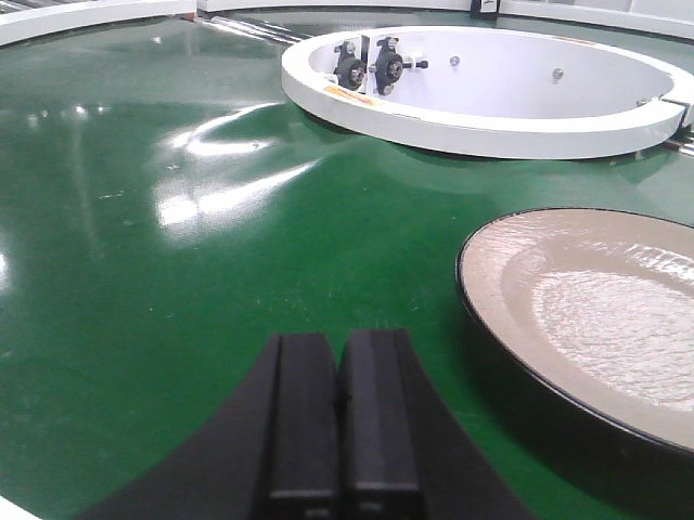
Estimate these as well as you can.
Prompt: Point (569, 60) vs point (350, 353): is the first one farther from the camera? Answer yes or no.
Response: yes

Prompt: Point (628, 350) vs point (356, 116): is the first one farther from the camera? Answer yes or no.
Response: no

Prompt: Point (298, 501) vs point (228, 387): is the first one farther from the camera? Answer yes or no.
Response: no

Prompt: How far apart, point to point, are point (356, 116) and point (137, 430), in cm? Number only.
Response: 43.4

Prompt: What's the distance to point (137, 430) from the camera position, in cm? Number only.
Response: 25.7

